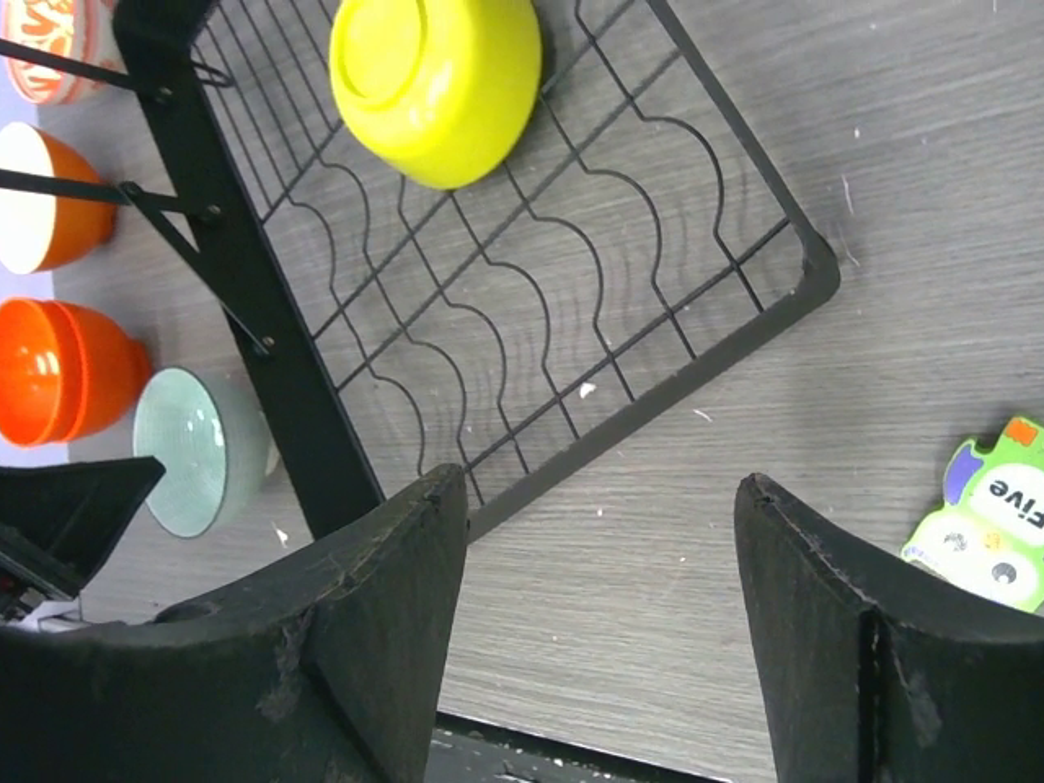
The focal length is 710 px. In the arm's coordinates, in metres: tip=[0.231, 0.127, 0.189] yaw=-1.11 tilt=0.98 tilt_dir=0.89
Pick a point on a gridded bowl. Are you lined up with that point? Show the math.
Gridded bowl: at (201, 431)
Where the gripper would land if lowered vertically: (822, 436)
Offset right in the picture ≈ -0.395 m
Offset up in the picture ≈ -0.009 m
Picture right, in the arm's axes = (cos(yaw), sin(yaw)) = (cos(-1.11), sin(-1.11)) = (0.445, -0.896)
Picture up, in the arm's axes = (-sin(yaw), cos(yaw)) = (0.896, 0.445)
Move = offset right * picture right + offset up * picture up = -0.395 * (0.445, -0.896) + (-0.009) * (0.896, 0.445) = (-0.184, 0.350) m
Goal = tip + move = (0.231, 0.127) + (-0.184, 0.350) = (0.047, 0.477) m
Distance to move = sqrt((-0.184)^2 + 0.350^2) = 0.395 m
Lined up (within 0.02 m)? 0.395 >= 0.02, so no
